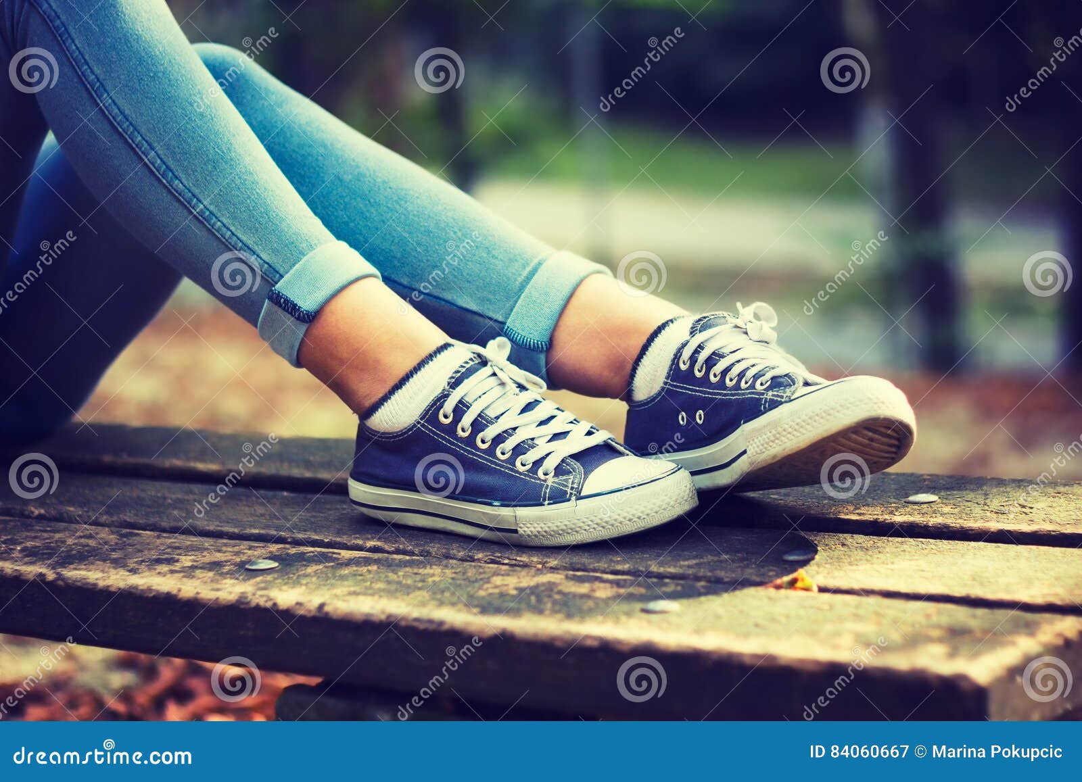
Can you estimate how long the blue sneaker located at (502, 461) is? Roughly 0.26 m at its longest.
Looking at this photo, what's the depth of the white rubber sole located at (535, 519)? Somewhere near 1.20 m.
What would the white rubber sole located at (535, 519) measure tip to tip? 0.25 m or so.
